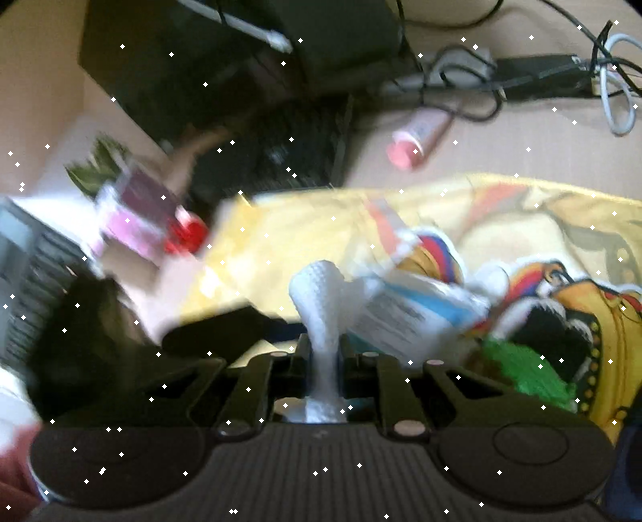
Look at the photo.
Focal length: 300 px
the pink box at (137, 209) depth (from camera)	53.8cm.
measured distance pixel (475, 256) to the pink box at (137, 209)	62.2cm.
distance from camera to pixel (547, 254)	17.0cm.
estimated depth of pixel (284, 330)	21.0cm.
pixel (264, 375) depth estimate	7.9cm.
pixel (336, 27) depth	20.5cm.
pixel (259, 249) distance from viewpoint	36.0cm.
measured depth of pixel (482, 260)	20.1cm.
